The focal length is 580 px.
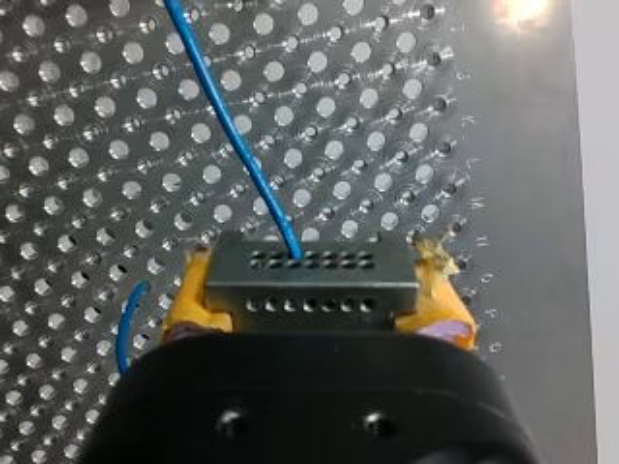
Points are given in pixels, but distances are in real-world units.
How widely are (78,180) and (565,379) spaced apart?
272 mm

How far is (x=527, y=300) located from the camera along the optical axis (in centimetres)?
29.8

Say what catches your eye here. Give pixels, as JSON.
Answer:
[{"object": "dark grey connector", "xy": [308, 267]}, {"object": "blue cable", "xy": [229, 124]}]

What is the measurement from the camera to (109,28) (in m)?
0.26

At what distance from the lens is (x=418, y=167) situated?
27.7 centimetres

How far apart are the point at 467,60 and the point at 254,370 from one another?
0.22m

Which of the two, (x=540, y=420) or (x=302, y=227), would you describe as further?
(x=540, y=420)

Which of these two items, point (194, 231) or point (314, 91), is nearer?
point (314, 91)

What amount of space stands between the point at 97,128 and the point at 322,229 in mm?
117

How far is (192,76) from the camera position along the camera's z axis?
10.47 inches

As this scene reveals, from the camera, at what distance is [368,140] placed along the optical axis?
0.898 feet

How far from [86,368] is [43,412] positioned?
0.134ft

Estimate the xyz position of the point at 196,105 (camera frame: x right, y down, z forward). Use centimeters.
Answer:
(-5.3, -5.9, 27.0)

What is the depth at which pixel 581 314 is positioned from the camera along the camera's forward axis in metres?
0.30

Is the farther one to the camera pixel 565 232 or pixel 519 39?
pixel 565 232

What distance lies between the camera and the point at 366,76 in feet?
0.87

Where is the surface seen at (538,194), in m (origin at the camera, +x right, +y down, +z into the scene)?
(0.110, -0.018, 0.280)

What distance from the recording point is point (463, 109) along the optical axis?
0.880ft
